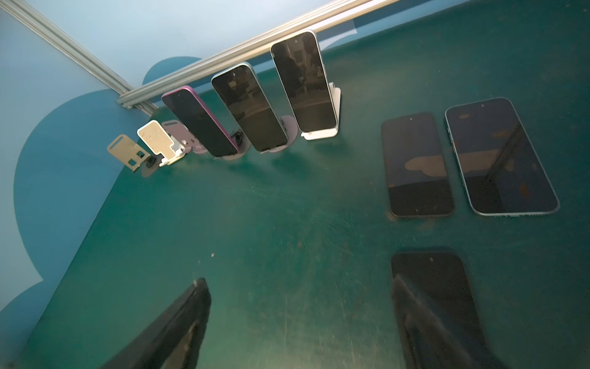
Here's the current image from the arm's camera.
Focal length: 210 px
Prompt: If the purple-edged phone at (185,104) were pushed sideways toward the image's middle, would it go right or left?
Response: Right.

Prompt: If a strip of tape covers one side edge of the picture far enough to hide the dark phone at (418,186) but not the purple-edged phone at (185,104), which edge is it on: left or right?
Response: Right.

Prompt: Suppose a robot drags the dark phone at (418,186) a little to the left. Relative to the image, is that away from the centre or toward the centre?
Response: Toward the centre.

